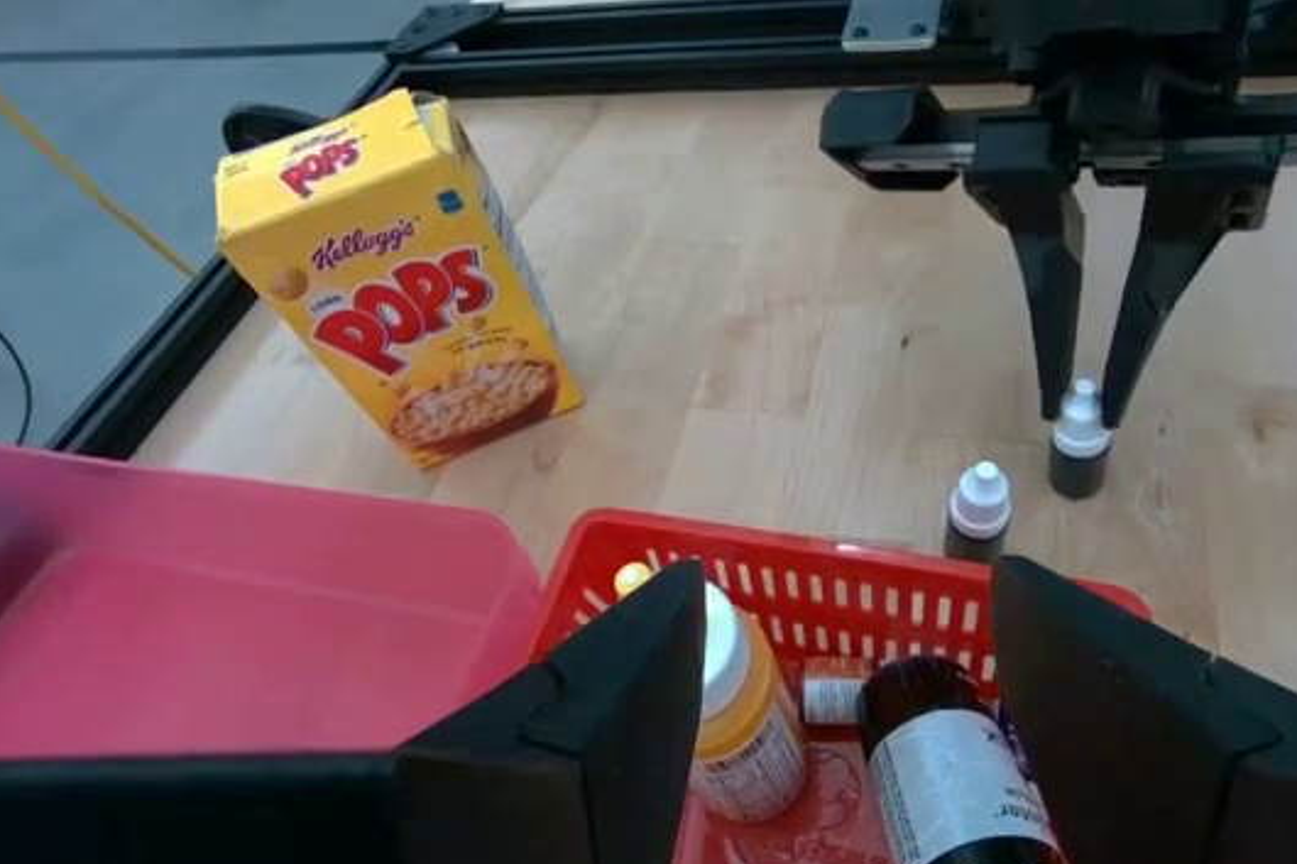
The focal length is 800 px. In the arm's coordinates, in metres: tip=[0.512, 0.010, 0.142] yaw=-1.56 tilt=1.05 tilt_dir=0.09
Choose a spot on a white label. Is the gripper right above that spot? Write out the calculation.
White label: pixel (955, 794)
Going straight down, the gripper lands at: (869, 801)
Offset right in the image ≈ 0.018 m
Offset up in the image ≈ -0.003 m
Image right, in the arm's axes = (cos(yaw), sin(yaw)) = (cos(-1.56), sin(-1.56)) = (0.011, -1.000)
Image up, in the arm's axes = (-sin(yaw), cos(yaw)) = (1.000, 0.011)
Move = offset right × image right + offset up × image up = 0.018 × (0.011, -1.000) + (-0.003) × (1.000, 0.011) = (-0.003, -0.018) m
Goal = tip + move = (0.512, 0.010) + (-0.003, -0.018) = (0.509, -0.008) m
Distance to move = √((-0.003)² + (-0.018)²) = 0.018 m
Lined up (within 0.02 m)? 0.018 < 0.02, so yes
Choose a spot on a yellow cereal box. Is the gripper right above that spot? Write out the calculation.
Yellow cereal box: pixel (368, 241)
Going straight down, the gripper lands at: (869, 801)
Offset right in the image ≈ -0.138 m
Offset up in the image ≈ 0.146 m
Image right, in the arm's axes = (cos(yaw), sin(yaw)) = (cos(-1.56), sin(-1.56)) = (0.011, -1.000)
Image up, in the arm's axes = (-sin(yaw), cos(yaw)) = (1.000, 0.011)
Move = offset right × image right + offset up × image up = -0.138 × (0.011, -1.000) + 0.146 × (1.000, 0.011) = (0.144, 0.140) m
Goal = tip + move = (0.512, 0.010) + (0.144, 0.140) = (0.656, 0.150) m
Distance to move = √(0.144² + 0.140²) = 0.201 m
Lined up (within 0.02 m)? 0.201 ≥ 0.02, so no
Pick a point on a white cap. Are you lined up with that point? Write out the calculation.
White cap: pixel (977, 502)
Going straight down, the gripper lands at: (869, 801)
Offset right in the image ≈ 0.037 m
Offset up in the image ≈ 0.080 m
Image right, in the arm's axes = (cos(yaw), sin(yaw)) = (cos(-1.56), sin(-1.56)) = (0.011, -1.000)
Image up, in the arm's axes = (-sin(yaw), cos(yaw)) = (1.000, 0.011)
Move = offset right × image right + offset up × image up = 0.037 × (0.011, -1.000) + 0.080 × (1.000, 0.011) = (0.080, -0.036) m
Goal = tip + move = (0.512, 0.010) + (0.080, -0.036) = (0.592, -0.026) m
Distance to move = √(0.080² + (-0.036)²) = 0.088 m
Lined up (within 0.02 m)? 0.088 ≥ 0.02, so no
